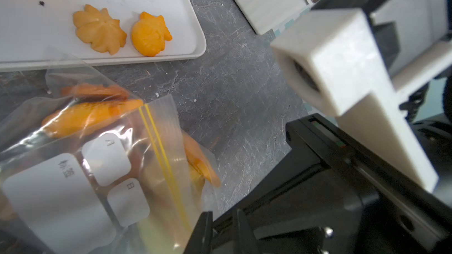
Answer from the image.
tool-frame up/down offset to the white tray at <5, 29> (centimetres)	8 up
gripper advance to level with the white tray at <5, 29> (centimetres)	8
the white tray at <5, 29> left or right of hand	left
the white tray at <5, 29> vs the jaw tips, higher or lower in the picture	higher
